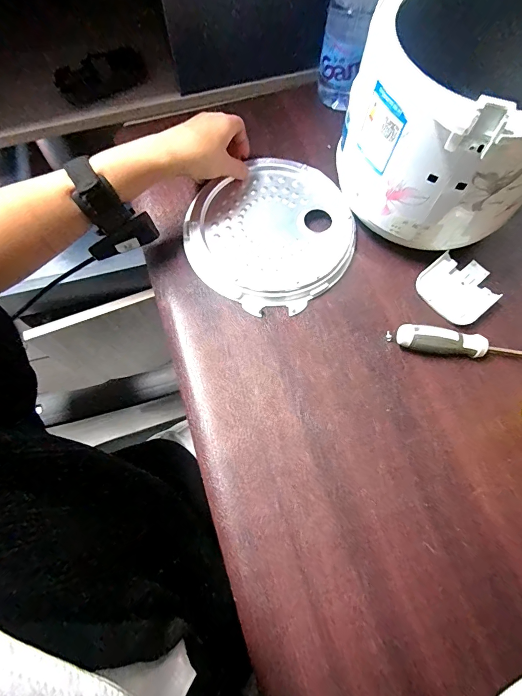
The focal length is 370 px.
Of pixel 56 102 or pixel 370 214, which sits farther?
pixel 56 102

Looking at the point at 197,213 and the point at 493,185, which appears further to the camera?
the point at 197,213

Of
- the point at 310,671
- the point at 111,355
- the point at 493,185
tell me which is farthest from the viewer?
the point at 111,355

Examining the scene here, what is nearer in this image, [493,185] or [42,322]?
[493,185]

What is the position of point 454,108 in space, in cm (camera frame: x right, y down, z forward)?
(14.4, -17.7, 27.9)

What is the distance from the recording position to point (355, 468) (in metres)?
0.356

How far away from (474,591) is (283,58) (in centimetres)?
65.3

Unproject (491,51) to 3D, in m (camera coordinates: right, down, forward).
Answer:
(0.231, -0.297, 0.378)

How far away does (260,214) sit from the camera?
0.449 m

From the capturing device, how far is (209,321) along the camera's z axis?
412 millimetres

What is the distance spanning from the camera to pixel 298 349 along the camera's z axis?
39.9 centimetres

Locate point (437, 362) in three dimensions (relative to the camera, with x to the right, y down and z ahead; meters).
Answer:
(0.188, 0.017, 0.397)

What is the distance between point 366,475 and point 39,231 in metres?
0.380

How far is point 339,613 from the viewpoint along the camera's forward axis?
1.026 feet

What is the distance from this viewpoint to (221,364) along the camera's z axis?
393 mm

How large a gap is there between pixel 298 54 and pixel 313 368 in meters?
0.442

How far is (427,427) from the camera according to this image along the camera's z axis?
0.371 metres

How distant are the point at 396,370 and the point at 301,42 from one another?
45.7 centimetres

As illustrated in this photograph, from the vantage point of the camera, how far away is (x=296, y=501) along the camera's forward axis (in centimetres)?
34.5

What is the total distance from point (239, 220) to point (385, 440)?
29.5 centimetres

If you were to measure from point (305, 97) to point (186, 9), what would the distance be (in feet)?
0.613

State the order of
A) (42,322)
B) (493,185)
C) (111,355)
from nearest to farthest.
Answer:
1. (493,185)
2. (42,322)
3. (111,355)

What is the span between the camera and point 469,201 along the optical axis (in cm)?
34.4
